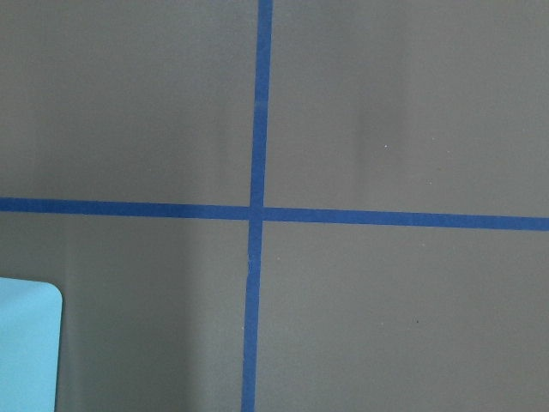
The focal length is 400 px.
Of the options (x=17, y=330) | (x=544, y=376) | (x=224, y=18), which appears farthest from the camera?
(x=544, y=376)

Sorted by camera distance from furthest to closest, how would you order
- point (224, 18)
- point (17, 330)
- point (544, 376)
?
point (544, 376) → point (224, 18) → point (17, 330)

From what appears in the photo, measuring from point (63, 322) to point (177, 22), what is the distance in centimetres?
23.2

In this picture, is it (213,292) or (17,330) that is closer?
(17,330)

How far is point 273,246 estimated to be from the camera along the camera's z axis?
0.294 metres

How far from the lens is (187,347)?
29.7cm

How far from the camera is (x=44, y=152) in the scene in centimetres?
28.0

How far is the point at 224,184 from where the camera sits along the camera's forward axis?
0.289m

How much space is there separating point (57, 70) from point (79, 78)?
1.5cm

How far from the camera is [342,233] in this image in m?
0.296

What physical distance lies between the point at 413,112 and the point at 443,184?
0.058 meters

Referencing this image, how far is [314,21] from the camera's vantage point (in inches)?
11.14

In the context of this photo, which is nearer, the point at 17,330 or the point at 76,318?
the point at 17,330

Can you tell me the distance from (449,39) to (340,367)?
10.17 inches

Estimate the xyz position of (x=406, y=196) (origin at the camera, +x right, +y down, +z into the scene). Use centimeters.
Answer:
(9.8, -0.6, 29.6)

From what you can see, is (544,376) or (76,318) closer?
(76,318)

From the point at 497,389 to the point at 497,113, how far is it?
0.215m

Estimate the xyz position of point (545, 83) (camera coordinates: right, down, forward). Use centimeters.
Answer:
(20.3, -9.1, 29.5)

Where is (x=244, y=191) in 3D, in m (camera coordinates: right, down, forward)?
(-0.022, -0.009, 0.290)

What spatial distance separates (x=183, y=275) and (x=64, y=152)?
122mm

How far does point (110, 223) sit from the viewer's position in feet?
0.940

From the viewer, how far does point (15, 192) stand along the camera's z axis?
0.923 feet

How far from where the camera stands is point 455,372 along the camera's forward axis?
30.9 cm
